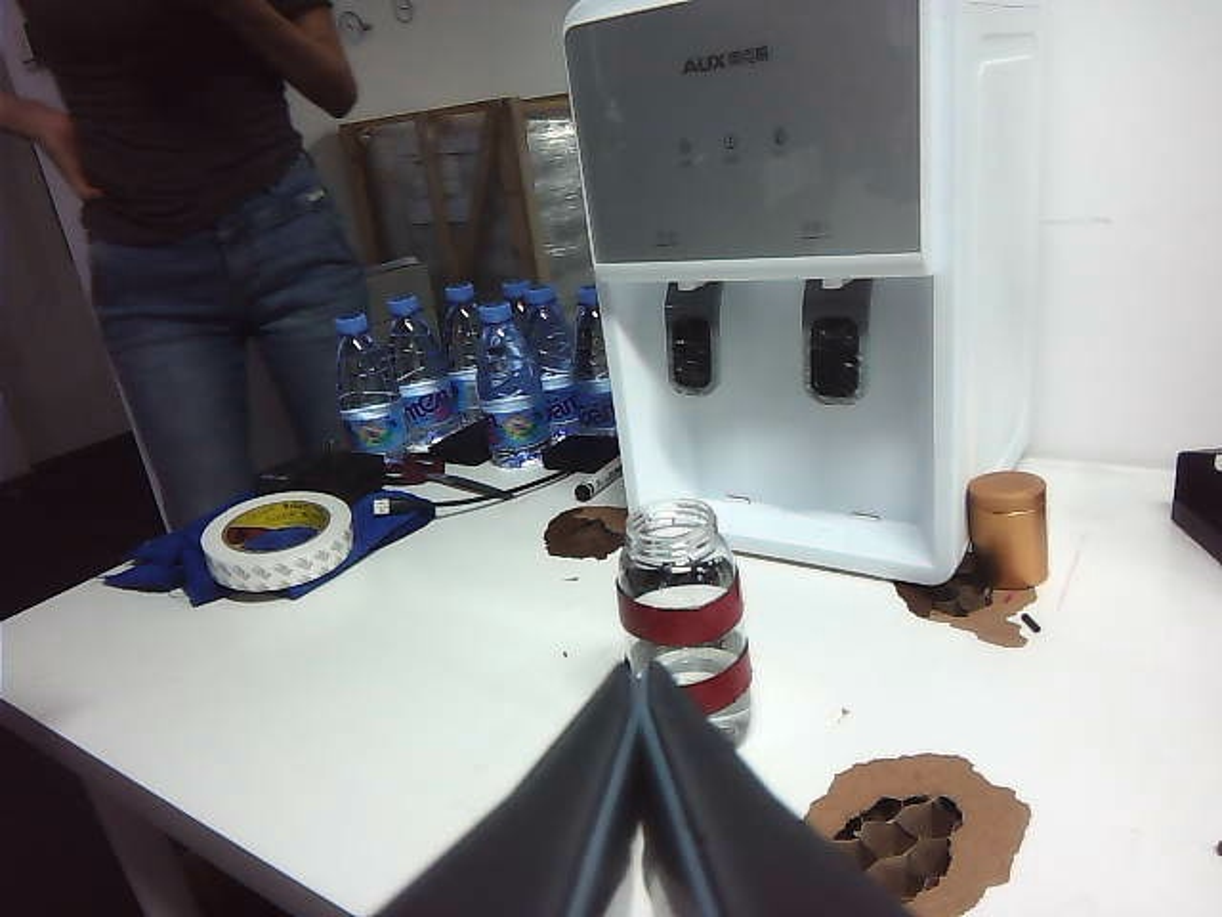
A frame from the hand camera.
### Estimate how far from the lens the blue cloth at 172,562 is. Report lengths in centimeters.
~75.2 centimeters.

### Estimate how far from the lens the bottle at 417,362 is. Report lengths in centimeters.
~97.7 centimeters.

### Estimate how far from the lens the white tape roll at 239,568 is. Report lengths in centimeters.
~66.7 centimeters.

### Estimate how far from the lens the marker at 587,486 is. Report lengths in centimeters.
~79.2 centimeters.

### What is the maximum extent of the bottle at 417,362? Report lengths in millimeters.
~167 millimeters.

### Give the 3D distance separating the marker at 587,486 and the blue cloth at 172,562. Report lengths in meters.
~0.363 meters.

